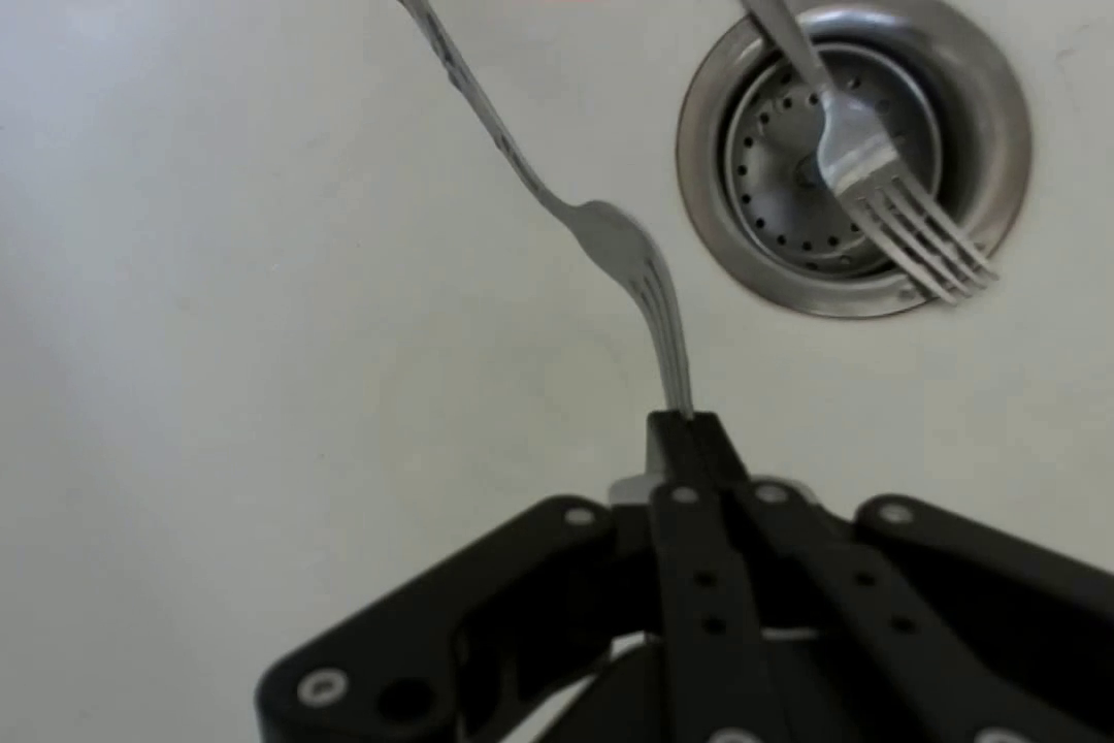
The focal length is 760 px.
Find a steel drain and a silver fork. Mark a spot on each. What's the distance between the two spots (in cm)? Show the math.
Steel drain: at (918, 63), depth ≈ 25.1 cm
Silver fork: at (886, 199), depth ≈ 25.2 cm
Difference in the image plane ≈ 4.6 cm
Depth difference = 25.2 − 25.1 = 0.1 cm
Straight-line distance = √(difference in the image plane² + depth difference²) = √(4.6² + 0.1²) = 4.6 cm
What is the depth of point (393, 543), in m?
0.250
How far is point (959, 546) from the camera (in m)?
0.111
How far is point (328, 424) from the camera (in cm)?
25.5
